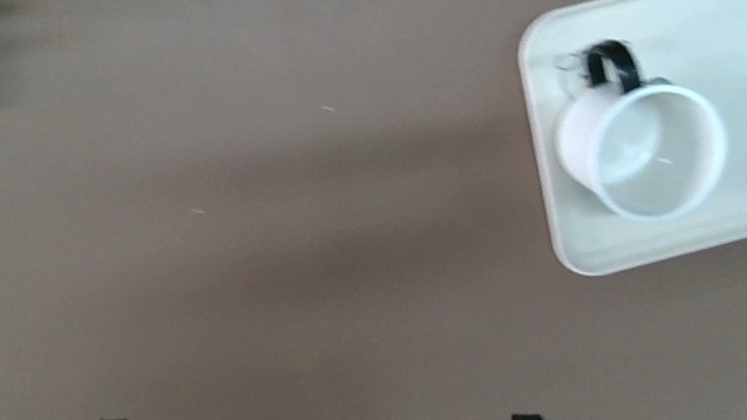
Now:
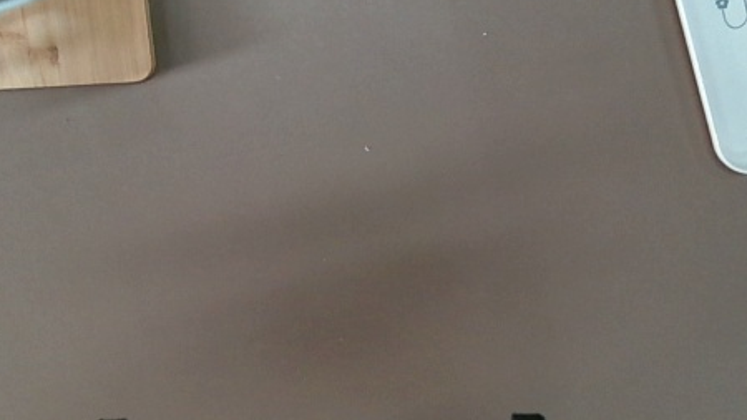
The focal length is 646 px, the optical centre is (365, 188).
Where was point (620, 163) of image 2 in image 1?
[458, 251]
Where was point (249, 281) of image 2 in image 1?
[67, 331]
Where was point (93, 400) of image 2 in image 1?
out of view
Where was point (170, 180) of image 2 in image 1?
out of view
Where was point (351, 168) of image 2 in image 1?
[179, 229]
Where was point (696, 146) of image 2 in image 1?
[537, 242]
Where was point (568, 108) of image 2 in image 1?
[409, 191]
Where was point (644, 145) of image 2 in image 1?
[485, 235]
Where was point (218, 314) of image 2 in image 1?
[33, 360]
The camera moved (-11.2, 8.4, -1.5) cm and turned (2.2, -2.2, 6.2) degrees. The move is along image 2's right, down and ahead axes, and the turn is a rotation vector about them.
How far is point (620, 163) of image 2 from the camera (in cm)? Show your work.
In image 1: (458, 251)
Lens distortion: small
With the camera's turn undone = (458, 251) rotated by (-2.2, 2.2, -6.2) degrees = (492, 265)
Shift in x = 492 - 620 = -128 px
Pixels from centre = 492 - 365 = 127 px
Depth = (focal length * move right - pixels from centre * move ahead) / shift = (646 * (-11.2) - 127 * (-1.5)) / (-128) = (-7235.2 - (-190.5)) / (-128) = -7044.7 / (-128) = 55.0 cm
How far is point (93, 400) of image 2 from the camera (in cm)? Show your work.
In image 1: out of view, so can't triangulate
Estimated depth ~ 55.8 cm
